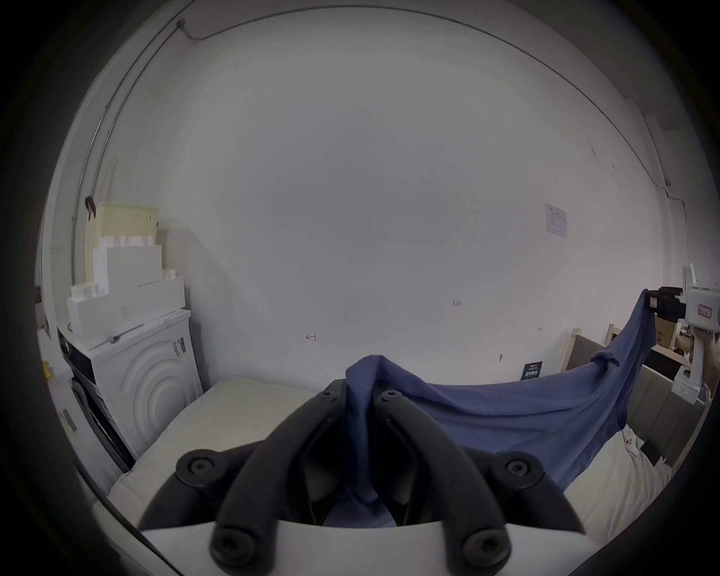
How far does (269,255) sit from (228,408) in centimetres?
68.0

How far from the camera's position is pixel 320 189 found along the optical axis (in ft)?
2.77

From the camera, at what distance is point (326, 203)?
852mm

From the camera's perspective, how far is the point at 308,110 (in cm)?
77.5

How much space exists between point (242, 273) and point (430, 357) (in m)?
0.97

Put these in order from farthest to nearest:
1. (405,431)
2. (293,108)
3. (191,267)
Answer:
(191,267) → (293,108) → (405,431)

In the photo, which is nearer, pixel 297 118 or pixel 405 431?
pixel 405 431

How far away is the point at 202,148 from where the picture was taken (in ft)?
2.57

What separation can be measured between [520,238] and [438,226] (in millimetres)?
487

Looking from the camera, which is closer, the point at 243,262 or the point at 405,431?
the point at 405,431

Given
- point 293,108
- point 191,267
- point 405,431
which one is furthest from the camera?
point 191,267

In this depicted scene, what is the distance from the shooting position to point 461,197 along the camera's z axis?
857 mm

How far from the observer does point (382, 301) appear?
911mm

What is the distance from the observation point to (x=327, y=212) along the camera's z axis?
0.86 metres

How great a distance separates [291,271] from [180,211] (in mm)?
775

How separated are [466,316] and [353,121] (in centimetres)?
106.6

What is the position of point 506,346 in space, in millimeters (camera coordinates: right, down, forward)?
(789, 314, 950)

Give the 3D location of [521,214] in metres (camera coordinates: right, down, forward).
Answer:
(0.848, -0.391, 0.866)

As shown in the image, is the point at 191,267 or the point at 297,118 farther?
the point at 191,267

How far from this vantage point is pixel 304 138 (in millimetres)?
801

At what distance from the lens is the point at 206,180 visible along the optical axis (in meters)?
0.82

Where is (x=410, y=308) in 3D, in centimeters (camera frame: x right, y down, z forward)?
(22.1, 8.9, 91.7)

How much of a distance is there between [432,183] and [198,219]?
3.834 feet
